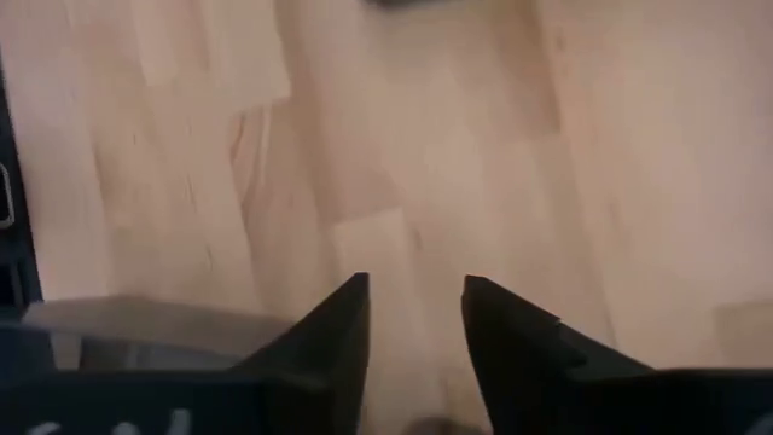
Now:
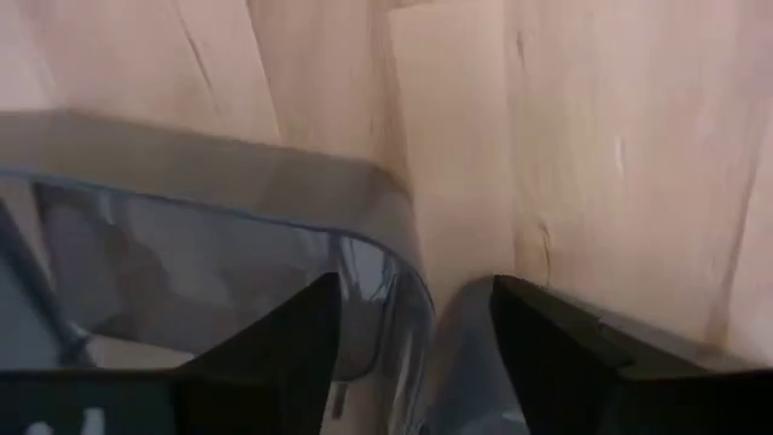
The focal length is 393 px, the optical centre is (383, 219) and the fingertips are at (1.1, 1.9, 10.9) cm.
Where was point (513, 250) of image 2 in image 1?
[442, 389]
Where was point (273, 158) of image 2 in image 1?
[257, 323]
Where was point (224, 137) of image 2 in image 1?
[224, 310]
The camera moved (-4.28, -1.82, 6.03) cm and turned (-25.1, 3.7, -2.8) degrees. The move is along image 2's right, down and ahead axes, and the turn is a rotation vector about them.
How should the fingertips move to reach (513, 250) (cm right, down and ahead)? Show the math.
Match in image 1: (442, 389)
Lens distortion: small
With the camera's turn undone = (442, 389) rotated by (25.1, -3.7, 2.8) degrees = (409, 209)
Parallax in x = 409 − 513 = -104 px
Pixels from centre = 409 − 383 = 26 px
Depth = (focal length × move right − pixels from centre × move ahead) / parallax = (393 × (-4.28) − 26 × 6.03) / (-104) = (-1682.04 − 156.78) / (-104) = -1838.82 / (-104) = 17.7 cm
Right of the camera = (x − centre x) × depth / focal length = (513 − 383) × 17.7 / 393 = 5.9 cm
Down from the camera = (y − centre y) × depth / focal length = (250 − 219) × 17.7 / 393 = 1.4 cm
Offset = (right, down, depth) − fingertips = (5.9, 1.4, 17.7) − (1.1, 1.9, 10.9) = (4.8, -0.5, 6.8) cm
Between the fingers? no
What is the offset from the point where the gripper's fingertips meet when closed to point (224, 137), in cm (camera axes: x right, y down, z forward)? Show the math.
Match in image 1: (224, 310)
Lens distortion: small
With the camera's turn undone = (224, 310) rotated by (25.1, -3.7, 2.8) degrees = (193, 126)
Parallax in x = 193 − 224 = -31 px
Pixels from centre = 193 − 383 = -190 px
Depth = (focal length × move right − pixels from centre × move ahead) / parallax = (393 × (-4.28) − (-190) × 6.03) / (-31) = (-1682.04 − (-1145.7)) / (-31) = -536.34 / (-31) = 17.3 cm
Right of the camera = (x − centre x) × depth / focal length = (224 − 383) × 17.3 / 393 = -7.0 cm
Down from the camera = (y − centre y) × depth / focal length = (137 − 219) × 17.3 / 393 = -3.6 cm
Offset = (right, down, depth) − fingertips = (-7.0, -3.6, 17.3) − (1.1, 1.9, 10.9) = (-8.1, -5.5, 6.4) cm
Between the fingers? no
